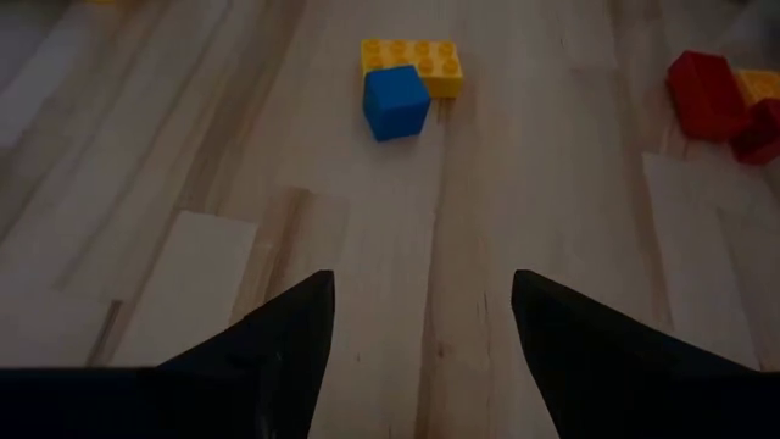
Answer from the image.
What's the grasp width for the blue block at [396, 98]? Answer in a sentence.
Answer: I'd estimate 4 cm.
What depth would a depth sensor at the camera report for the small yellow block at [432, 55]? Tell me briefly.
Answer: About 25 cm from the camera.
Distance of the blue block at [396, 98] from the lens? Tell me briefly.
Answer: Depth: 22 cm.
